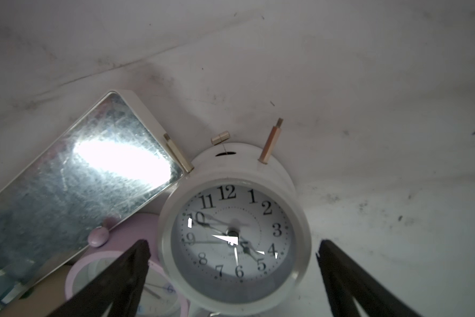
Projected onto the approach axis, the distance from the fingertips to the white round alarm clock at pixel (234, 232) comes to 1.0cm.
The in-plane displacement between the gripper axis and the white round alarm clock at pixel (234, 232) amounts to 0.0cm to the right and 0.2cm up.
